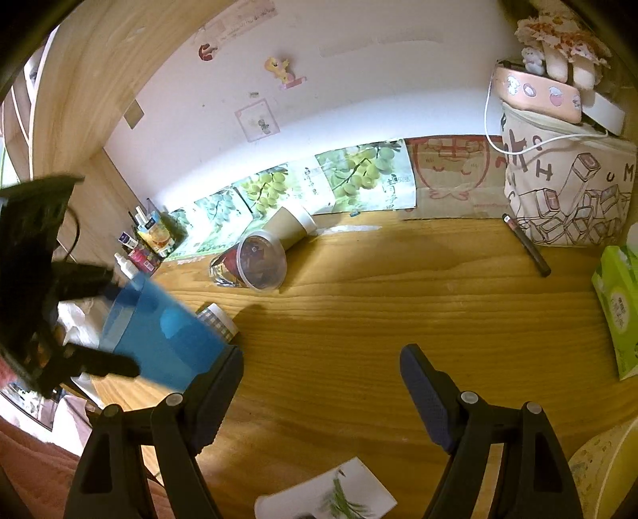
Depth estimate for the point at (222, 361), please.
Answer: 9.6 cm
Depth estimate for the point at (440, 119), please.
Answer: 27.4 cm
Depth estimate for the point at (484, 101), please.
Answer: 22.0 cm
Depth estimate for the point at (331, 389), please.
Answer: 22.7 cm
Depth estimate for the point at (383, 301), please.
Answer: 27.5 cm
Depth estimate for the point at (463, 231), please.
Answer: 29.5 cm
